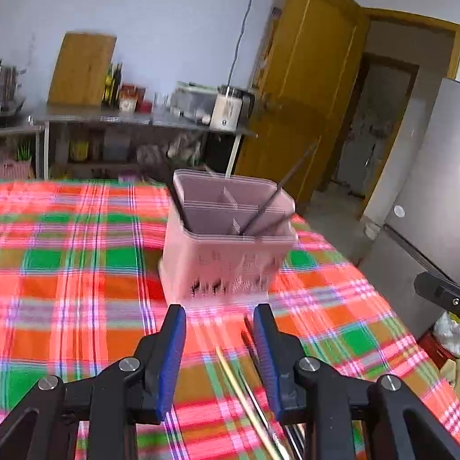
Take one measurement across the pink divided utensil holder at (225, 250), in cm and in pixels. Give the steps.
True size ≈ 16.2 cm
Edge pixels: (223, 298), (236, 176)
Apparent size = √((236 − 223)² + (298 − 176)²) = 123 px
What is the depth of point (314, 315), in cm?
38.0
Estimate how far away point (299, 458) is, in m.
0.20
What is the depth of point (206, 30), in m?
1.38
